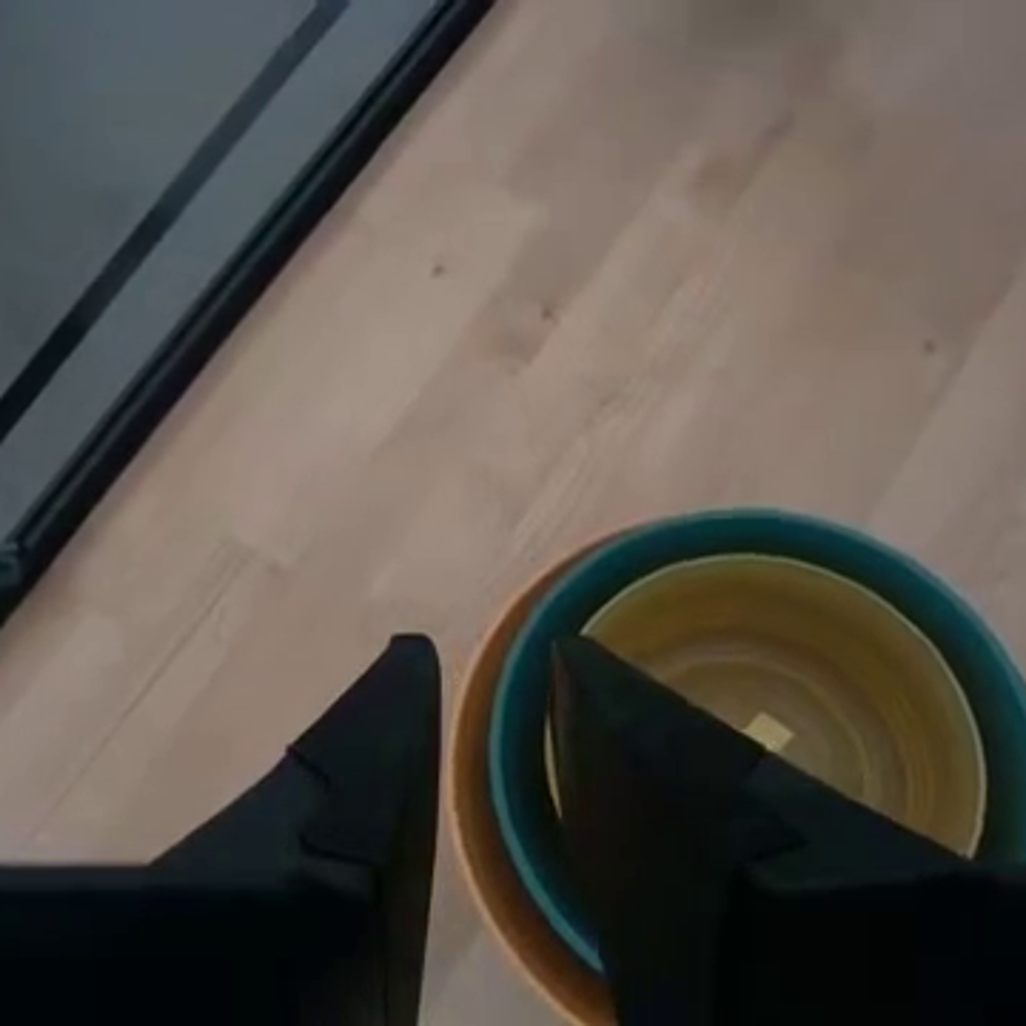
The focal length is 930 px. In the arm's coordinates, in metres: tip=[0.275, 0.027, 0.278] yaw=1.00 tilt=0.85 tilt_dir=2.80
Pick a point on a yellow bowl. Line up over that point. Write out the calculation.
Yellow bowl: pixel (770, 639)
Where the gripper would land: (638, 899)
Gap right in the image ~ 0.055 m
Gap up in the image ~ 0.073 m
Image right, in the arm's axes = (cos(yaw), sin(yaw)) = (cos(1.00), sin(1.00)) = (0.540, 0.841)
Image up, in the arm's axes = (-sin(yaw), cos(yaw)) = (-0.841, 0.540)
Move = gap right * image right + gap up * image up = 0.055 * (0.540, 0.841) + 0.073 * (-0.841, 0.540) = (-0.032, 0.086) m
Goal = tip + move = (0.275, 0.027) + (-0.032, 0.086) = (0.243, 0.113) m
Distance to move = sqrt((-0.032)**2 + 0.086**2) = 0.092 m
Lined up already (within 0.02 m)? 0.092 >= 0.02, so no
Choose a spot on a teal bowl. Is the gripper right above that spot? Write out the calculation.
Teal bowl: pixel (765, 531)
Where the gripper would land: (638, 899)
Gap right in the image ~ 0.056 m
Gap up in the image ~ 0.099 m
Image right, in the arm's axes = (cos(yaw), sin(yaw)) = (cos(1.00), sin(1.00)) = (0.540, 0.841)
Image up, in the arm's axes = (-sin(yaw), cos(yaw)) = (-0.841, 0.540)
Move = gap right * image right + gap up * image up = 0.056 * (0.540, 0.841) + 0.099 * (-0.841, 0.540) = (-0.053, 0.101) m
Goal = tip + move = (0.275, 0.027) + (-0.053, 0.101) = (0.222, 0.128) m
Distance to move = sqrt((-0.053)**2 + 0.101**2) = 0.114 m
Lined up (within 0.02 m)? 0.114 >= 0.02, so no
